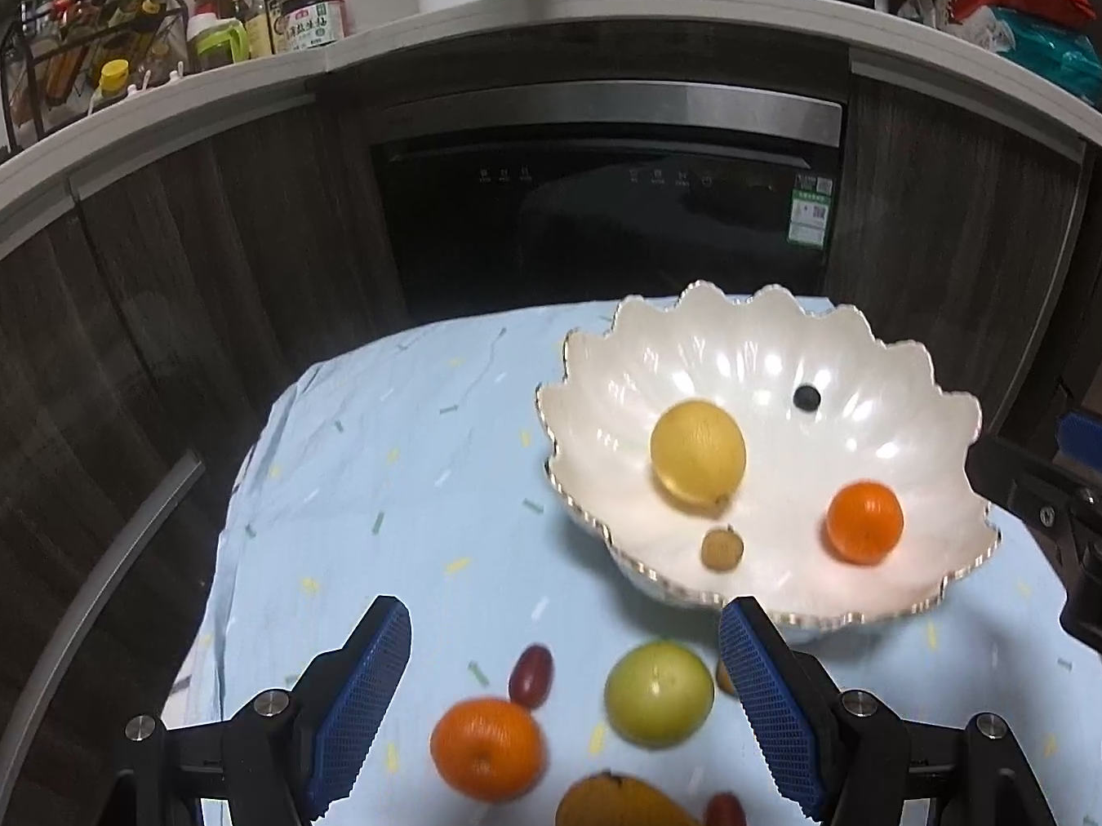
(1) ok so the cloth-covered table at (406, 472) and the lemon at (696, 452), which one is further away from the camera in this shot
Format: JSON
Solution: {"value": "cloth-covered table"}
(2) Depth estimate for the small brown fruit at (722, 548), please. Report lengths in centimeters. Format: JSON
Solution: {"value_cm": 24.5}
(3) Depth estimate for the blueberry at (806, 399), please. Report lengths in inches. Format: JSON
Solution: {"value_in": 13.1}
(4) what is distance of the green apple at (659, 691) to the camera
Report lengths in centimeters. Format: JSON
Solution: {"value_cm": 18.1}
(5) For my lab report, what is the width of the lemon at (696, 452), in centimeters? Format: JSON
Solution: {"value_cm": 5.7}
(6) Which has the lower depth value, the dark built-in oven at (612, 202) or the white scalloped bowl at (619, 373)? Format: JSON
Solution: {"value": "white scalloped bowl"}
